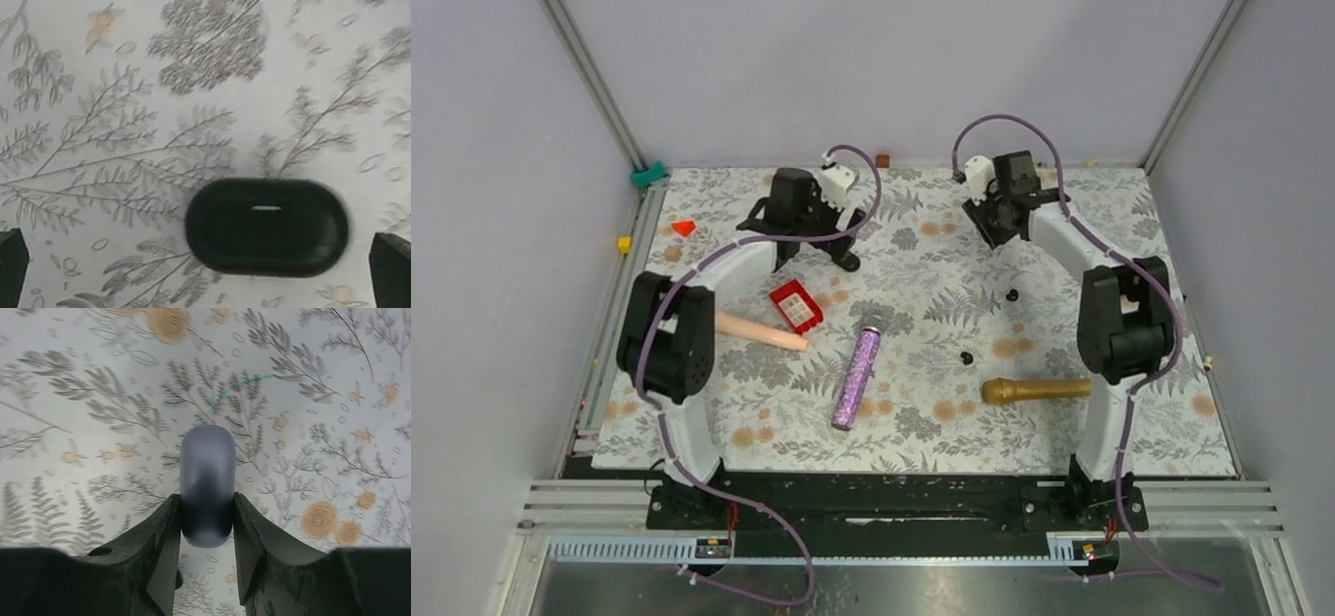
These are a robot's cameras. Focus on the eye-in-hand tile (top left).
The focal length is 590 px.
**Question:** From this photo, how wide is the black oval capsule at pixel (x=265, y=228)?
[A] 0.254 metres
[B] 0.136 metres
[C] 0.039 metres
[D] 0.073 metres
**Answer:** [C]

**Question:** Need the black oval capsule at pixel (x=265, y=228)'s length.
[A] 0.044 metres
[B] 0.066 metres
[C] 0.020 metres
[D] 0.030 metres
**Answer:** [B]

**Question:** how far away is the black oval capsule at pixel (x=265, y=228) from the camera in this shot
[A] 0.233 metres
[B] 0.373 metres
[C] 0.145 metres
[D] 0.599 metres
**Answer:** [A]

